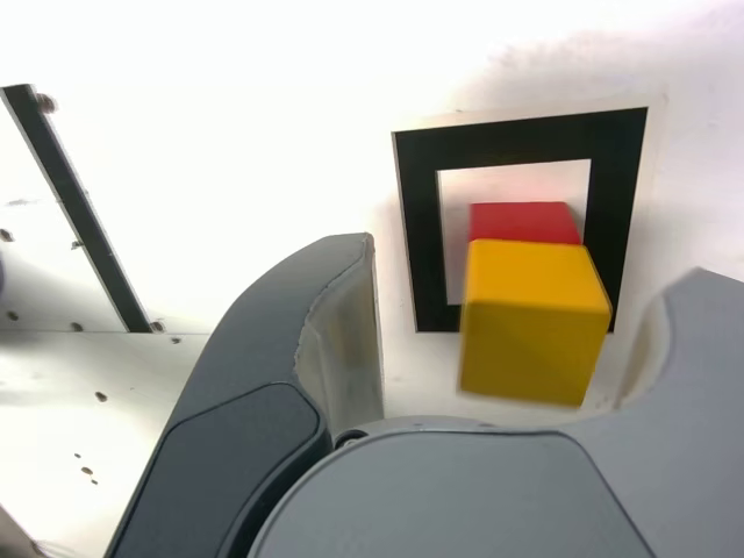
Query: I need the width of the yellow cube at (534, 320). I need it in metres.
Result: 0.041
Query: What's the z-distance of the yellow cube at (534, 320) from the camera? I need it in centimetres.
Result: 13.2
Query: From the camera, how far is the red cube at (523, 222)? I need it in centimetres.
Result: 18.0
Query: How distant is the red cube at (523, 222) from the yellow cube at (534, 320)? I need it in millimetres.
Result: 60
